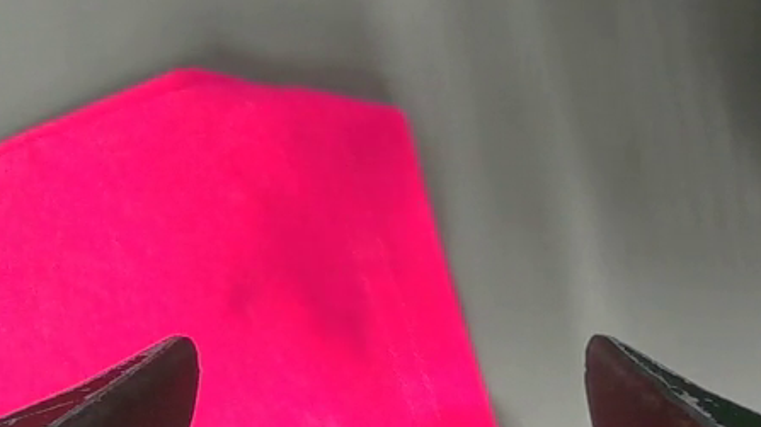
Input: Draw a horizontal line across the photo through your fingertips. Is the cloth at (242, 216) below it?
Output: no
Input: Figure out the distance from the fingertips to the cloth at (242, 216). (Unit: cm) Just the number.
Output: 4.9
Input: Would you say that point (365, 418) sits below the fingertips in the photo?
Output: yes
